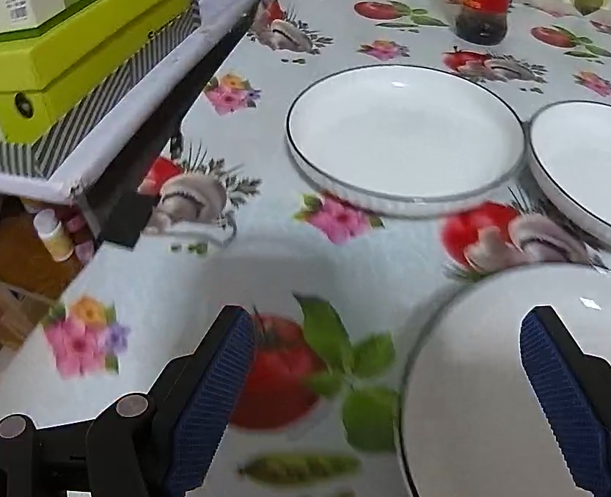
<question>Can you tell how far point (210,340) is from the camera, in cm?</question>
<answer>10.1 cm</answer>
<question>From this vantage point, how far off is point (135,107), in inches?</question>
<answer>16.2 in</answer>
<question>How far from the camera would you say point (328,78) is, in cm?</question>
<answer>35.5 cm</answer>
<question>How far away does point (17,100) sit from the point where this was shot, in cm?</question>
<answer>32.5 cm</answer>
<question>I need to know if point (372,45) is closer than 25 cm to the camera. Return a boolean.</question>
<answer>False</answer>
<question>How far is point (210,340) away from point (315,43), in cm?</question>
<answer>44.6 cm</answer>
